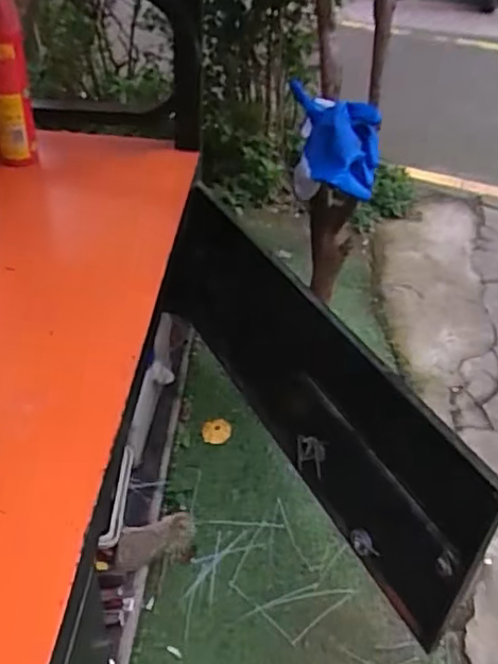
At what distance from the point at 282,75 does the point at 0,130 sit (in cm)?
126.9

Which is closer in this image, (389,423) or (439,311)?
(389,423)

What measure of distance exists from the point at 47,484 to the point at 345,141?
0.578 m

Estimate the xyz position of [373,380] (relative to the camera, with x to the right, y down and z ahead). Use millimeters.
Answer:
(210, 82, 1083)

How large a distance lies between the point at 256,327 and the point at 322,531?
1.385 feet

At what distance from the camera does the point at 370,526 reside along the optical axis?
1015 mm

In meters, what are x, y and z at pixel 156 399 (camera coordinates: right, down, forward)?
(-0.174, 0.128, 1.201)

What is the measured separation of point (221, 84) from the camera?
6.964ft

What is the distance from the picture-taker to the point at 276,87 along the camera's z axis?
2.169 metres

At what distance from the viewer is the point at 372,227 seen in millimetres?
2171

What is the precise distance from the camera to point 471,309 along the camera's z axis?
5.921ft

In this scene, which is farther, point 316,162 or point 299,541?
point 299,541

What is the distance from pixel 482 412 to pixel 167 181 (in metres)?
0.828

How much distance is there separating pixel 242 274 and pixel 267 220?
82.6 centimetres

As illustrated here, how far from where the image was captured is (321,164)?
0.929 meters

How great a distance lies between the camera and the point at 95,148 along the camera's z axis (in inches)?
49.51

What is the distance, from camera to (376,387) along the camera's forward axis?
42.20 inches

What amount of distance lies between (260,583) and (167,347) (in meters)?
0.500

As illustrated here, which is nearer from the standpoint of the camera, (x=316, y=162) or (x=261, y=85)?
(x=316, y=162)

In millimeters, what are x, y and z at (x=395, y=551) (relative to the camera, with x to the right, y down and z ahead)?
(222, 333, 979)

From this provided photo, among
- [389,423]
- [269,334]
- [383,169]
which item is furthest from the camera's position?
[383,169]

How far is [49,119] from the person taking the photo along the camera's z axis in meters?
1.234

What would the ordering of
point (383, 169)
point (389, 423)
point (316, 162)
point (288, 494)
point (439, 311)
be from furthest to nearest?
point (383, 169) → point (439, 311) → point (288, 494) → point (389, 423) → point (316, 162)
